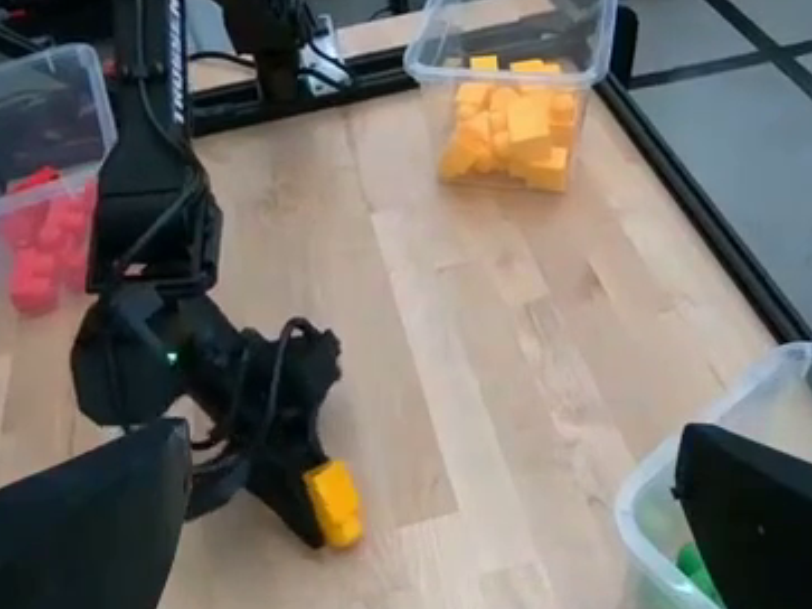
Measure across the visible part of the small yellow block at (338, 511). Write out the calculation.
Physical size: about 6.3 cm
Edges: (322, 464), (350, 544)
Apparent size = sqrt((350 - 322)^2 + (544 - 464)^2) = 85 px
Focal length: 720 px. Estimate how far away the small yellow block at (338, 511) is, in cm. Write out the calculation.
Depth = focal length * physical size / apparent size = 720 * 6.3 / 85 = 53.4 cm
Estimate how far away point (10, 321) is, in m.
0.74
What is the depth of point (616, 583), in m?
0.50
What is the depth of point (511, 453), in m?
0.57
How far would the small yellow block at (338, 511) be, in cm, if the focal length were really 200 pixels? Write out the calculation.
Depth = focal length * physical size / apparent size = 200 * 6.3 / 85 = 14.8 cm
